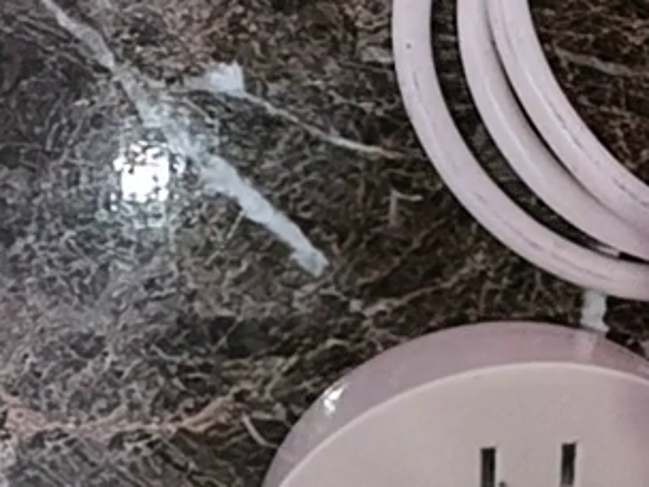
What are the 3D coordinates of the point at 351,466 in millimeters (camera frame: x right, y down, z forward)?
(4, 33, 105)

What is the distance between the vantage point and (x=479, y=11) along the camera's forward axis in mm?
127

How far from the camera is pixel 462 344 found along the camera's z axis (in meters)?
0.119

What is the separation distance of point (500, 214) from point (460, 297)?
0.018 metres

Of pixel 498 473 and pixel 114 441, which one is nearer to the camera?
pixel 498 473

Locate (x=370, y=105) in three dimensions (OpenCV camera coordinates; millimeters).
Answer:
(8, -26, 137)

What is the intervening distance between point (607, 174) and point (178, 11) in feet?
0.286

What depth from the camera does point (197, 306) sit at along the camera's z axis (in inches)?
5.66

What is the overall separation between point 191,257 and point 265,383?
2.9 cm

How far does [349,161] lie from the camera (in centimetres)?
13.8

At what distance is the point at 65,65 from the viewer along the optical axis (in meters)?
0.144

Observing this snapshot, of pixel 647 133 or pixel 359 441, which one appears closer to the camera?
pixel 359 441

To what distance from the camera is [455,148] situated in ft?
0.430

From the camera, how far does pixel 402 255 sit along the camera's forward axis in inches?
5.42

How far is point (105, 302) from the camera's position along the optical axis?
146 mm

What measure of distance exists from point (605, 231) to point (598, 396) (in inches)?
1.34

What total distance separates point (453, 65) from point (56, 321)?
3.77 inches

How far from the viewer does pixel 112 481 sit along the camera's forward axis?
14.9 cm

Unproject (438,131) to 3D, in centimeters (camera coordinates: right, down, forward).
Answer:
(2.0, -2.1, 13.1)

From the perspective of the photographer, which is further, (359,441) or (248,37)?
(248,37)

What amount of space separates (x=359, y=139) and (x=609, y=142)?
0.155 feet
